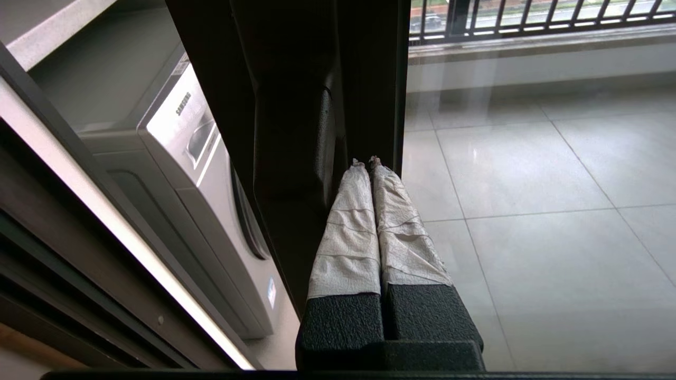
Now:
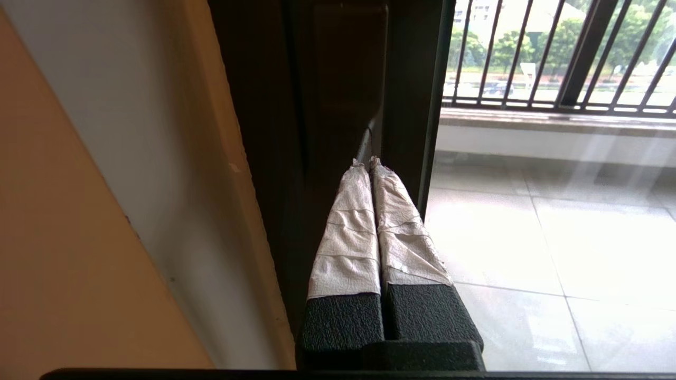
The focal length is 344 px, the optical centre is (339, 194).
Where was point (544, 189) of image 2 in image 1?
[446, 121]
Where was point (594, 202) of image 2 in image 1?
[490, 126]
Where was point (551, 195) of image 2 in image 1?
[452, 125]
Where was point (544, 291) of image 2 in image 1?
[447, 218]
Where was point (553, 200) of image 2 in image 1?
[454, 129]
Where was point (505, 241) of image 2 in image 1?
[411, 177]
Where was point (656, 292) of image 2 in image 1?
[540, 199]
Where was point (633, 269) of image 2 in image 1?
[522, 182]
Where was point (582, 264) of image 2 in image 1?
[479, 186]
